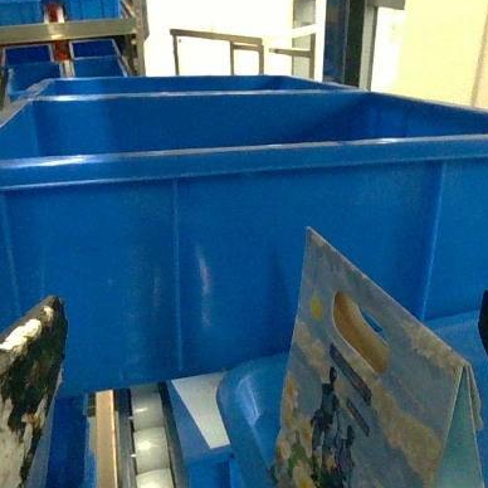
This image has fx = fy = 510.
side shift to align with the bag at 379,406 - Right by 5 centimeters.
end effector to the bag at 379,406 axial - 5 centimeters.
